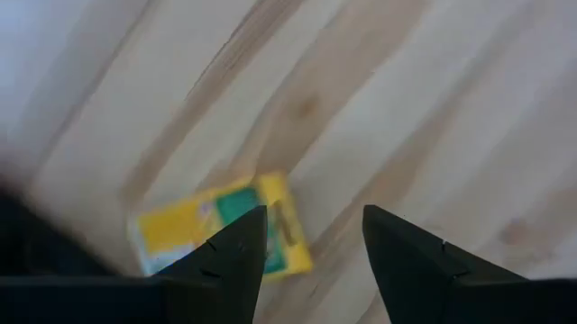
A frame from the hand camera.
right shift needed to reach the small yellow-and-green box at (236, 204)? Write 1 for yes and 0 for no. 0
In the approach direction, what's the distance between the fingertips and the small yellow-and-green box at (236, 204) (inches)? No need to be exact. 3 inches.
